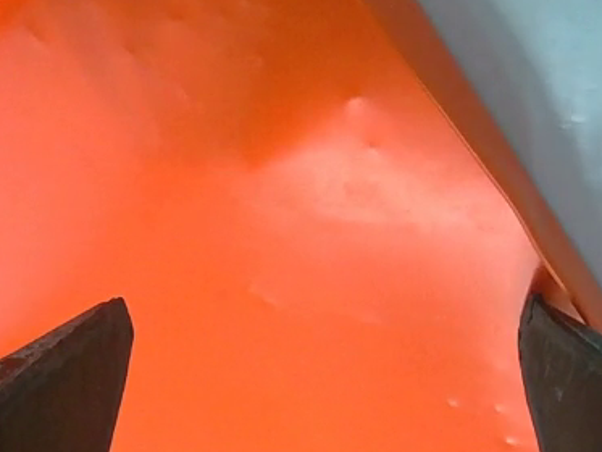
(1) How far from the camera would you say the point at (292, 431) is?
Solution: Roughly 22.4 cm from the viewpoint.
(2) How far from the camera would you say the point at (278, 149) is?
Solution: Roughly 15.0 cm from the viewpoint.
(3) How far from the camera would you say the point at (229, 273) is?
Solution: Roughly 18.7 cm from the viewpoint.
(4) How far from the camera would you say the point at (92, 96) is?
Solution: Roughly 16.6 cm from the viewpoint.
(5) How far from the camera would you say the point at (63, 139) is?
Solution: Roughly 18.2 cm from the viewpoint.
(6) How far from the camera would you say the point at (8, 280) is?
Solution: Roughly 24.2 cm from the viewpoint.
